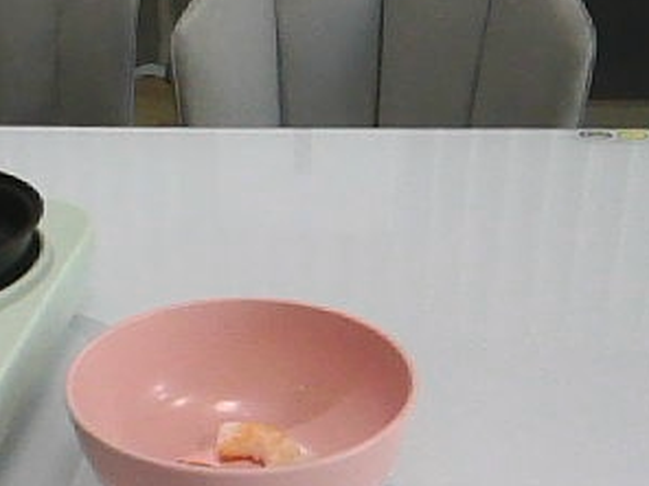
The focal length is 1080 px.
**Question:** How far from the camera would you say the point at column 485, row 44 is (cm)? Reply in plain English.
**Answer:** In this image, the depth of the point at column 485, row 44 is roughly 129.3 centimeters.

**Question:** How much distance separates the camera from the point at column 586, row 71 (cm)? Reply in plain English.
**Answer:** The point at column 586, row 71 is at a depth of 121.3 centimeters.

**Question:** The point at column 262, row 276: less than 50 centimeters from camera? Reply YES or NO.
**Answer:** NO.

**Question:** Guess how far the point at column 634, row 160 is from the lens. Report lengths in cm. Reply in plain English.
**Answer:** In this image, the depth of the point at column 634, row 160 is roughly 83.4 centimeters.

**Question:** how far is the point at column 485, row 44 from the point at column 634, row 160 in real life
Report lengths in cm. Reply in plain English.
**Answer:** distance from the point at column 634, row 160 to the point at column 485, row 44 is roughly 49.1 centimeters

